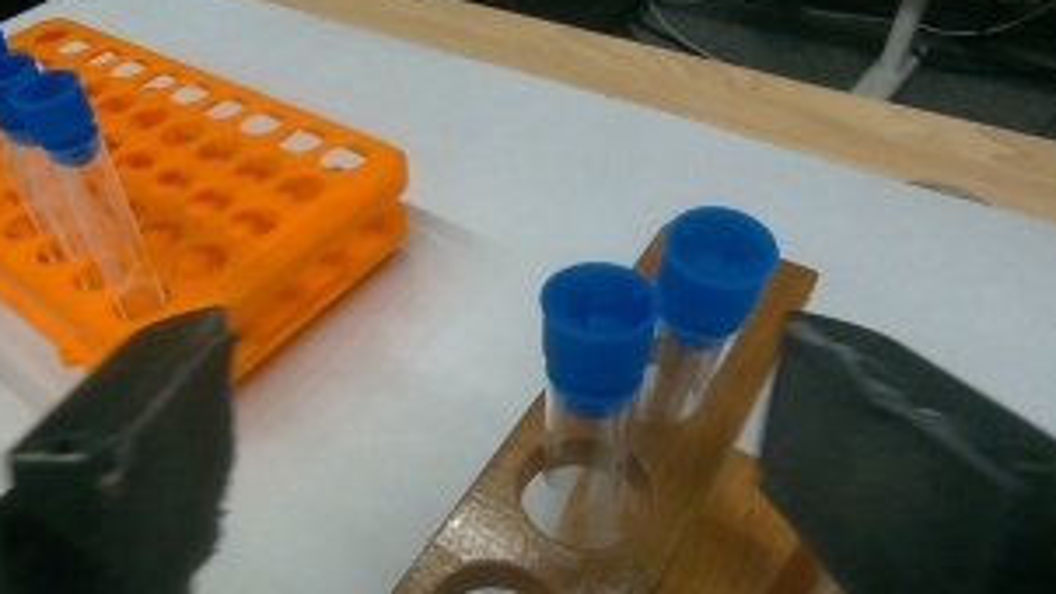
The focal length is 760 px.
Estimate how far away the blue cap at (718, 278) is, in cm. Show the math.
Physical size ≈ 2.0 cm
Endpoints: (718, 207), (718, 340)
Apparent size = 340 - 207 = 133 px
Depth = focal length × physical size / apparent size = 760 × 2.0 / 133 = 11.4 cm
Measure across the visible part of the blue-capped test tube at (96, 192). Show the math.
Physical size ≈ 1.5 cm
Endpoints: (68, 207), (118, 182)
Apparent size = √((118 - 68)² + (207 - 182)²) = 56 px
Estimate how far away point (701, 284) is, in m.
0.107
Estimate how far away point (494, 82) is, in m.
0.398
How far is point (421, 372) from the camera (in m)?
0.263
